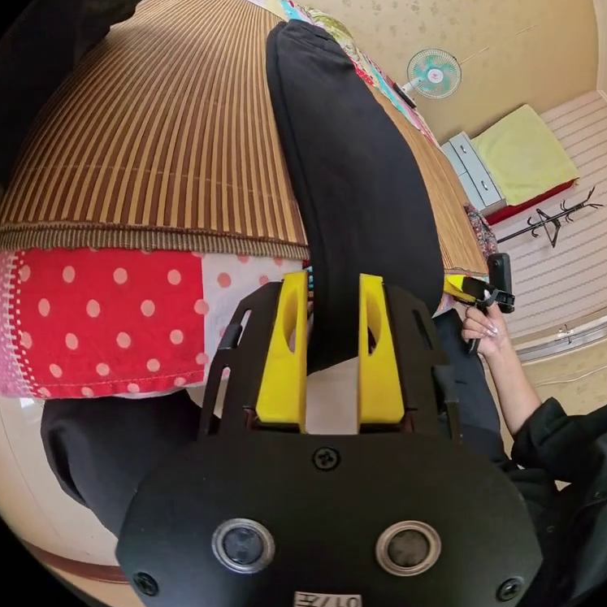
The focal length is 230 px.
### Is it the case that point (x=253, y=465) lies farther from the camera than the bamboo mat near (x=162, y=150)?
Nope

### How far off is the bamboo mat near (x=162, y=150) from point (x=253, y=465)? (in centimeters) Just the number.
19

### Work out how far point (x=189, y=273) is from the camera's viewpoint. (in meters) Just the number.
0.13

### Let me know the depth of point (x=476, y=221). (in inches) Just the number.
33

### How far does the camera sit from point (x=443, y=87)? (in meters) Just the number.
0.91

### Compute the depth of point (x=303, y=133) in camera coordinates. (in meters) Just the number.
0.20

